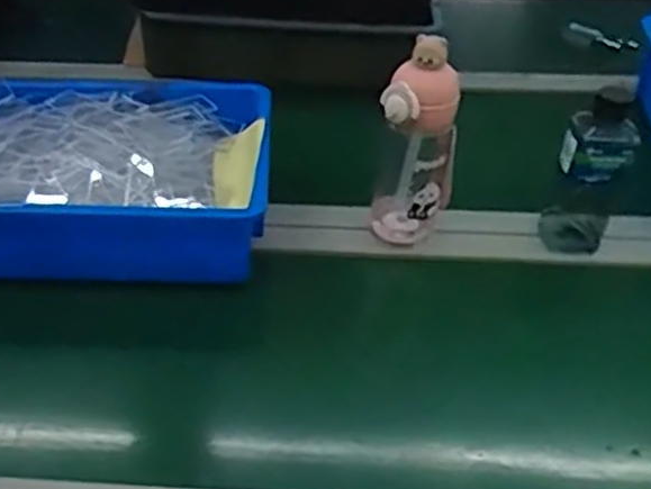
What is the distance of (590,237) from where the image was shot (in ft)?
2.709

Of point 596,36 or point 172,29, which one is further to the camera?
point 596,36

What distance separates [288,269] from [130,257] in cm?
15.9

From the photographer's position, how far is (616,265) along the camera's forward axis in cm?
82.4

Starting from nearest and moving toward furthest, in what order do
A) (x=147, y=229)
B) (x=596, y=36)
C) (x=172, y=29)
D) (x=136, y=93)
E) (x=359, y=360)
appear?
(x=147, y=229) → (x=136, y=93) → (x=359, y=360) → (x=172, y=29) → (x=596, y=36)

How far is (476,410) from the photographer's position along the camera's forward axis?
3.643 ft

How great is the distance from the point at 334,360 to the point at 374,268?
200 millimetres

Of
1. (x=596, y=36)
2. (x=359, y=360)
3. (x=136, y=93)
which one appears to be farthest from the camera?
(x=596, y=36)

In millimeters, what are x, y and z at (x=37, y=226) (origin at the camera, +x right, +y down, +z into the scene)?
(-272, -18, 699)

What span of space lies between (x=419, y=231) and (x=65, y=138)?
1.236ft

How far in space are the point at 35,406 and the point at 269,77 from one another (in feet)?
1.892

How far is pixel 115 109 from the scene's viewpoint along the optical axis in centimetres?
82.2

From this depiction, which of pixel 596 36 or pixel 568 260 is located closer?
pixel 568 260

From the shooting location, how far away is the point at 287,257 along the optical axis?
0.769 metres

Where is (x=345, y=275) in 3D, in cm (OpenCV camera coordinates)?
(2.0, 3.4, 80.8)

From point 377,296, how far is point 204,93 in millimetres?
300

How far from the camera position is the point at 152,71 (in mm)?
1120

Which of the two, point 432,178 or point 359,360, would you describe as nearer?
point 432,178

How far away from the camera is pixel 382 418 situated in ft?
3.628

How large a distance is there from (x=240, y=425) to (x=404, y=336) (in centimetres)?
26.8

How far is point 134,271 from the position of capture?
0.750 meters

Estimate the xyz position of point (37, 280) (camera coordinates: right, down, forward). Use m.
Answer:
(-0.298, 0.036, 0.762)

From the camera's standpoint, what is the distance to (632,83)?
115.1 centimetres
